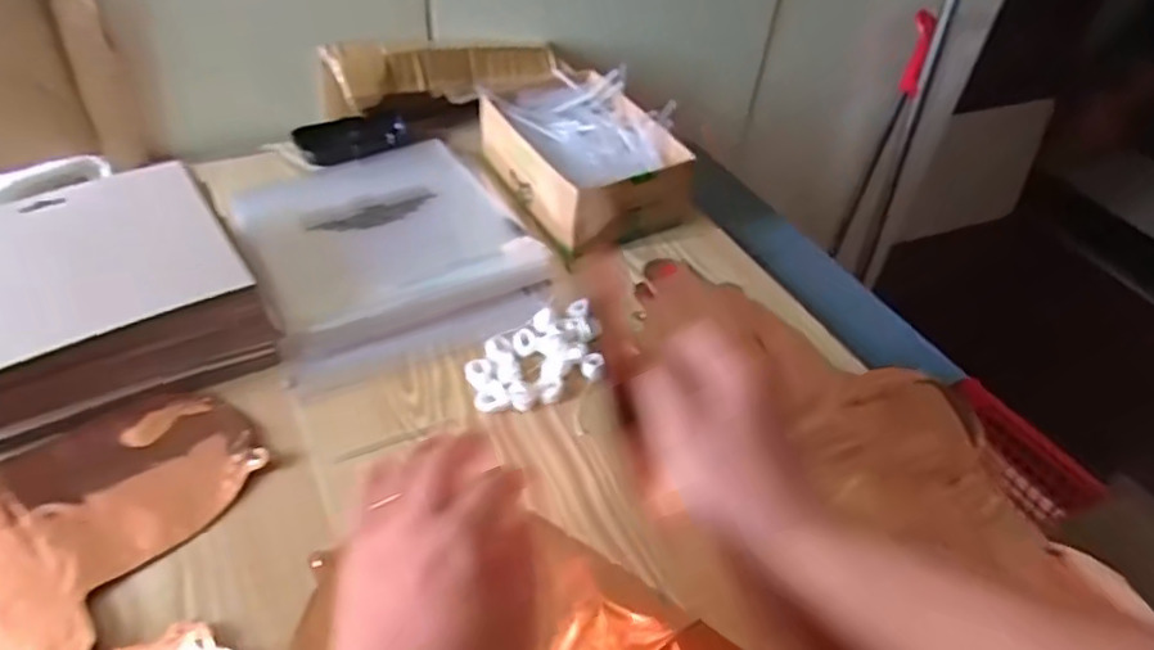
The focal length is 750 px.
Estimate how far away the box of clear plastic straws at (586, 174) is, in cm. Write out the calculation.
Opposite edges: (485, 158), (695, 158)
Actual size ≈ 19.6 cm
Size in pixels = 695 - 485 = 210 px
Depth = focal length * actual size / size in pixels = 750 * 19.6 / 210 = 70.0 cm
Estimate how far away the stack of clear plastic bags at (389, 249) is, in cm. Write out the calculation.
Opposite edges: (276, 323), (540, 242)
Actual size ≈ 23.7 cm
Size in pixels = sqrt((540 - 276)^2 + (323 - 242)^2) = 276 px
Depth = focal length * actual size / size in pixels = 750 * 23.7 / 276 = 64.4 cm
